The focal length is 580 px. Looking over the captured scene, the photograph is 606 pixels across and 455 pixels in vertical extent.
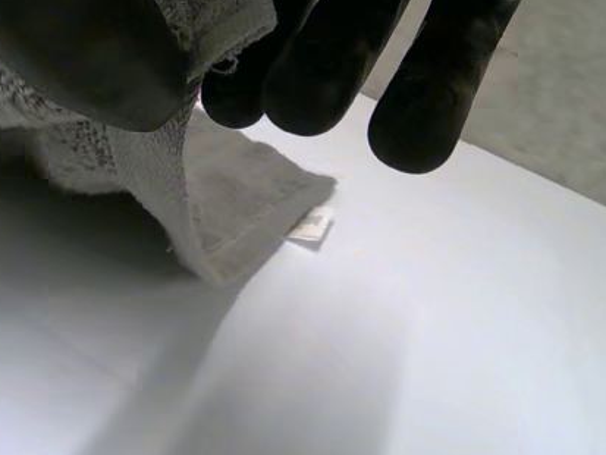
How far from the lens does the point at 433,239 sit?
0.454 m

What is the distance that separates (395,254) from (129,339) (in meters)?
0.216

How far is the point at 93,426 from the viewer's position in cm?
21.7

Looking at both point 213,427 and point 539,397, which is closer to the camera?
point 213,427

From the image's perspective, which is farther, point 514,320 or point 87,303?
point 514,320

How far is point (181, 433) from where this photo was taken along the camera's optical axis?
232 millimetres

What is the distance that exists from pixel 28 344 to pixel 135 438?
0.058 metres

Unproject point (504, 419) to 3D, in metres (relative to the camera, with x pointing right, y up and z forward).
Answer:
(0.100, -0.096, 0.315)

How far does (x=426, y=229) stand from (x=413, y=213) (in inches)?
0.82

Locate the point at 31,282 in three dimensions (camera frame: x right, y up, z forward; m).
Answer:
(-0.122, -0.025, 0.250)

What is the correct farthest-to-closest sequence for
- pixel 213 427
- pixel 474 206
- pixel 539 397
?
pixel 474 206
pixel 539 397
pixel 213 427

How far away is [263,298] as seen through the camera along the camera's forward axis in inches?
12.53

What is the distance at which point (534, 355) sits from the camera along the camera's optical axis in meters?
0.371

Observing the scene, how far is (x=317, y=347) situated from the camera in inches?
12.04

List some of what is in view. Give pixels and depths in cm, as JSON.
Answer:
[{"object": "label", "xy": [310, 225], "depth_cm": 40.7}, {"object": "table", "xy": [427, 385], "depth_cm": 31.3}]

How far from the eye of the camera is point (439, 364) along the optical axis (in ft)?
1.088

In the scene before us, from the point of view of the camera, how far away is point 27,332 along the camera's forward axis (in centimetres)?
23.1

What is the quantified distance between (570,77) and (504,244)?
0.256m
